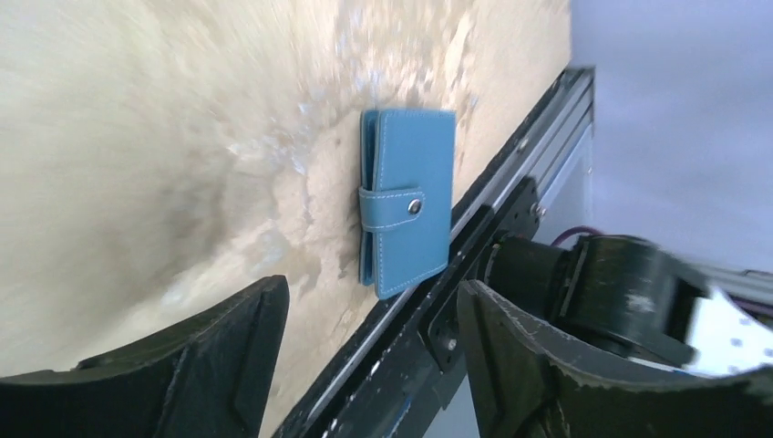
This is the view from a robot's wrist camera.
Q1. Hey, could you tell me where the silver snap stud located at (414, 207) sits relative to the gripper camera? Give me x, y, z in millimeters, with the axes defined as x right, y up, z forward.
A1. (13, 8, 228)

